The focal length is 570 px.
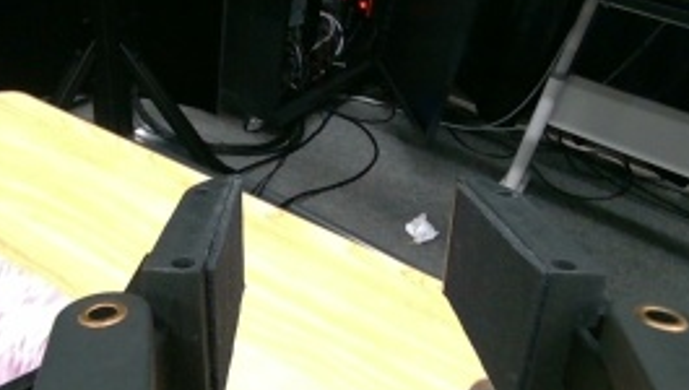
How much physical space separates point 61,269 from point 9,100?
26.1 cm

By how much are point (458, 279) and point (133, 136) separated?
1.616 metres

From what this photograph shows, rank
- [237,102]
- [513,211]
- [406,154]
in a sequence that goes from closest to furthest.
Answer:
[513,211] < [237,102] < [406,154]

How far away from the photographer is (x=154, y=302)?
0.071 metres

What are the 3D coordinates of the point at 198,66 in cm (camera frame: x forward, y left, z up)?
(151.2, 39.7, 34.9)

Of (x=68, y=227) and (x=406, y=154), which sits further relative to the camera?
(x=406, y=154)

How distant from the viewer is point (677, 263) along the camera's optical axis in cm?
155.6

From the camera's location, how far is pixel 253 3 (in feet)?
4.681

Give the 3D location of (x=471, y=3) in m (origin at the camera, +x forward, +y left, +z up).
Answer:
(1.394, -0.304, 0.461)

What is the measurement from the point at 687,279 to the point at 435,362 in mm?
1400

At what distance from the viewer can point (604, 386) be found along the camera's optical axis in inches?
2.81

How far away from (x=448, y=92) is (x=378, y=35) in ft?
1.949

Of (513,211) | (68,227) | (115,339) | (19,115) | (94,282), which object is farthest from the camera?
(19,115)

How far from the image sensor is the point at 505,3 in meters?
1.820

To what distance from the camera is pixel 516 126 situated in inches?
76.75

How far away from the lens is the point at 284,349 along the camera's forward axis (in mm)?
366

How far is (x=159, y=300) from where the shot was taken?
0.071 meters

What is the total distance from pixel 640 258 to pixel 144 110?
55.44 inches

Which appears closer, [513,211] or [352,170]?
[513,211]

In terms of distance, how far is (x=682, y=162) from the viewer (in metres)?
1.463

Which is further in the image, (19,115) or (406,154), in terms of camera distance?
(406,154)

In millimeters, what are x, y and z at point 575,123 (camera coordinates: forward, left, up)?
(1542, -606, 188)

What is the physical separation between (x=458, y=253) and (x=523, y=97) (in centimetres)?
190.8
